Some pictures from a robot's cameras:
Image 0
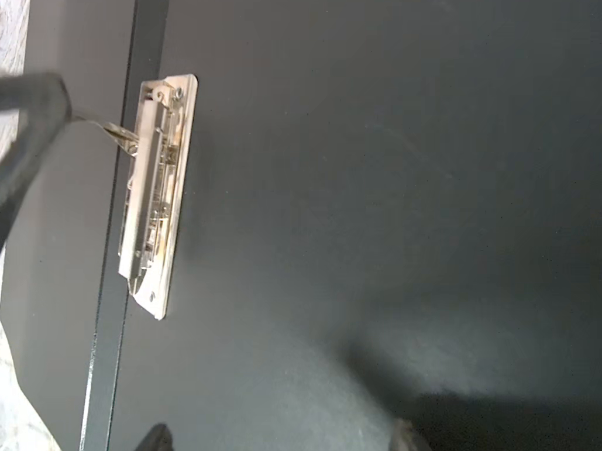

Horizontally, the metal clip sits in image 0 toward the left.
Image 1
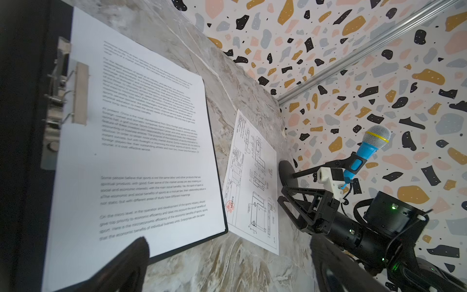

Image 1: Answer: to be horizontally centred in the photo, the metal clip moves right.
